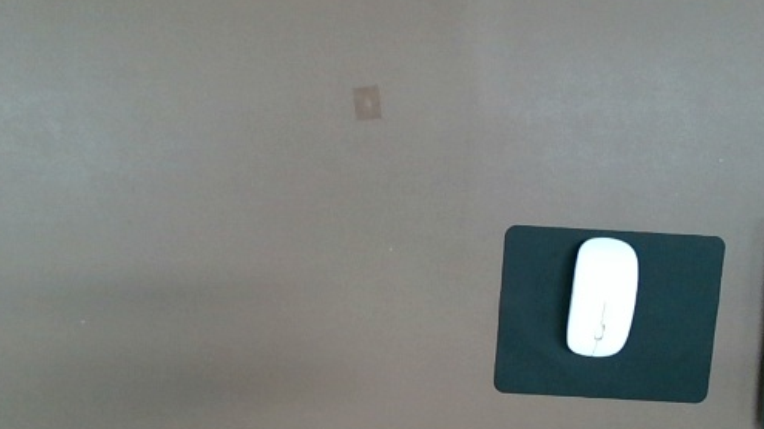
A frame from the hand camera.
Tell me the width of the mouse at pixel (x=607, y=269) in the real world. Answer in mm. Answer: 60 millimetres
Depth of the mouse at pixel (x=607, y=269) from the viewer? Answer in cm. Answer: 54.9 centimetres
